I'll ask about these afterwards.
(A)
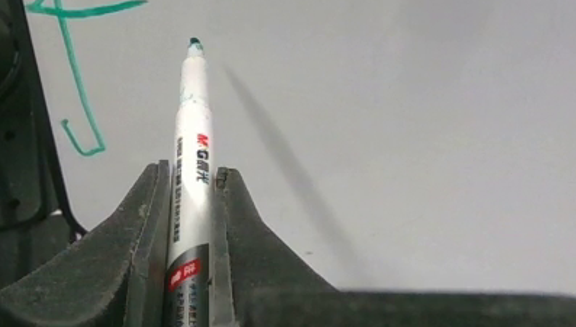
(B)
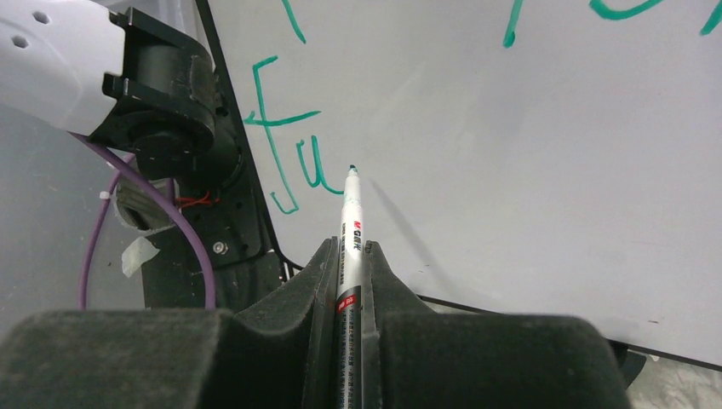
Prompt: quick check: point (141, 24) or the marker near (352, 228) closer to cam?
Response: the marker near (352, 228)

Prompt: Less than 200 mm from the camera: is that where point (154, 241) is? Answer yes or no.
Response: no

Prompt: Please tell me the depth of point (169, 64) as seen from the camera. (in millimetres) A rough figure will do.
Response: approx. 230 mm

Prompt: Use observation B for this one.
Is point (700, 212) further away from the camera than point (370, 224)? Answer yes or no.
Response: no

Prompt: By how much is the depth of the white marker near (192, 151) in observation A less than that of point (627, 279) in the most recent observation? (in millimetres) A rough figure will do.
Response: 66 mm

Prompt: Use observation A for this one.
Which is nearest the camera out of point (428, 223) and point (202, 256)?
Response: point (202, 256)

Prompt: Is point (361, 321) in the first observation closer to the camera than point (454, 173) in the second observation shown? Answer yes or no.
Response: yes

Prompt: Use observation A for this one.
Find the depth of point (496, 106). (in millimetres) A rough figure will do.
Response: approx. 192 mm

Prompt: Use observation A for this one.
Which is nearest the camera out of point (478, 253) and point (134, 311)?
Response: point (134, 311)

